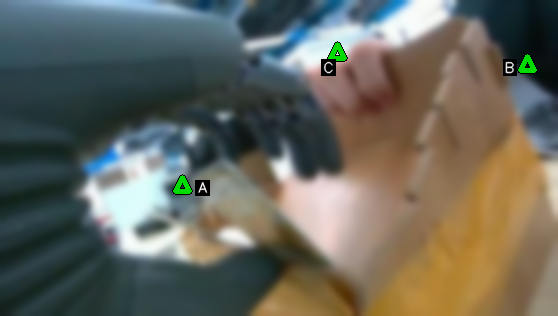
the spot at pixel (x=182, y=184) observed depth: 31.1 inches
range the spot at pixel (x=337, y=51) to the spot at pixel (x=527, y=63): 14.4 inches
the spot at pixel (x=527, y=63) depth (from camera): 20.8 inches
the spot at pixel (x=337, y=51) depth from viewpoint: 20.1 inches
